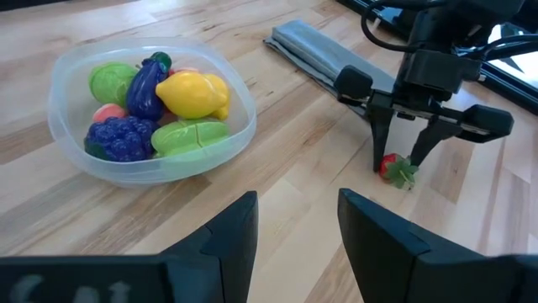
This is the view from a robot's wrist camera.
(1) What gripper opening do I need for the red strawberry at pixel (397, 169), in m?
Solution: Roughly 0.037 m.
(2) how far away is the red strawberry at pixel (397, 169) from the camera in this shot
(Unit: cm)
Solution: Roughly 31.4 cm.
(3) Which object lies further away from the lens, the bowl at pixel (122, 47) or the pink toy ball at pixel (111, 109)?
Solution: My answer is the bowl.
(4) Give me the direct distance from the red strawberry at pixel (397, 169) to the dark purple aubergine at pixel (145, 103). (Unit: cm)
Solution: Best guess: 27.6 cm.
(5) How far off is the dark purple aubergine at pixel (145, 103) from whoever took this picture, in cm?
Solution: I'd say 24.5 cm.
